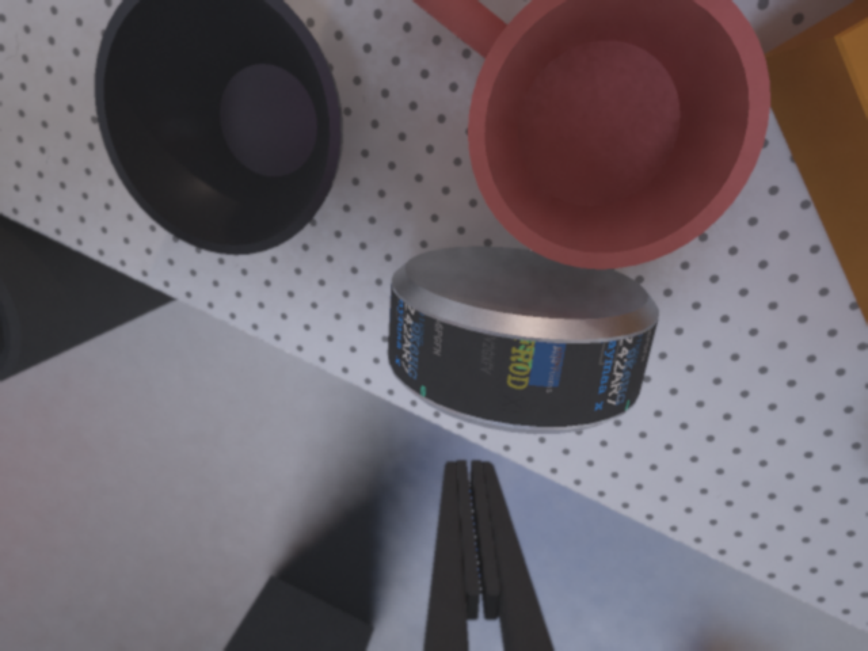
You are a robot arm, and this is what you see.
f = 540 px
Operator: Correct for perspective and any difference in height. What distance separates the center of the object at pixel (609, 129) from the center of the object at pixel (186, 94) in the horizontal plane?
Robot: Roughly 12.4 cm.
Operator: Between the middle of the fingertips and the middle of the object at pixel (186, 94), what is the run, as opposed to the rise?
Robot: Roughly 12.0 cm.
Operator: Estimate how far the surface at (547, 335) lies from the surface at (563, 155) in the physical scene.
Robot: Roughly 8.7 cm.
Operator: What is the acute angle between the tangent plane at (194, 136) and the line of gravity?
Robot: Roughly 36°.
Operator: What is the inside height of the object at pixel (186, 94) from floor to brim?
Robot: Roughly 3.6 cm.
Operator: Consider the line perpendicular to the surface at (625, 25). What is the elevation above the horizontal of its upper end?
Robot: Roughly 8°.
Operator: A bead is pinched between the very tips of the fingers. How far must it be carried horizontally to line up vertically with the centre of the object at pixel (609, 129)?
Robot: Roughly 7.4 cm.
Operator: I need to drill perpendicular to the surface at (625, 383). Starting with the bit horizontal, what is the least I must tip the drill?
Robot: Roughly 38°.
